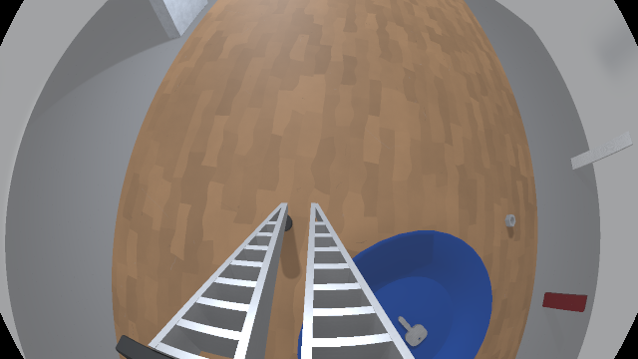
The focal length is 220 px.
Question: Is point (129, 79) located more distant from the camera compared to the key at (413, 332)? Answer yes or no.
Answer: Yes

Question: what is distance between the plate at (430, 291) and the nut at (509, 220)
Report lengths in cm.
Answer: 15.8 centimetres

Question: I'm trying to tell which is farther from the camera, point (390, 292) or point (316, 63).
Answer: Point (316, 63)

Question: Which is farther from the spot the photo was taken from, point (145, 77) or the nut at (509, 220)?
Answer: Point (145, 77)

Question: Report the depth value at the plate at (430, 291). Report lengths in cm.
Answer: 18.7 centimetres

